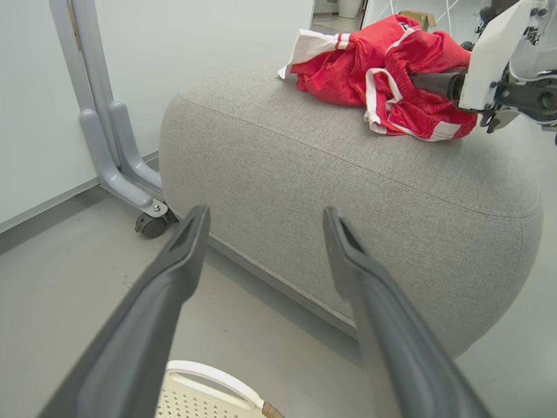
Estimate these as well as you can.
Prompt: Point to a dark caster. Return JSON.
Response: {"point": [149, 225]}

Prompt: between pixel (374, 292) and pixel (220, 393) which is further from camera
Return JSON.
Response: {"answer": "pixel (220, 393)"}

Prompt: How much deeper does pixel (140, 220) sit in the image than pixel (313, 67)? (Unit: centimetres) Return JSON.
Response: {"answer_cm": 23.4}

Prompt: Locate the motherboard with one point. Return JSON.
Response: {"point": null}

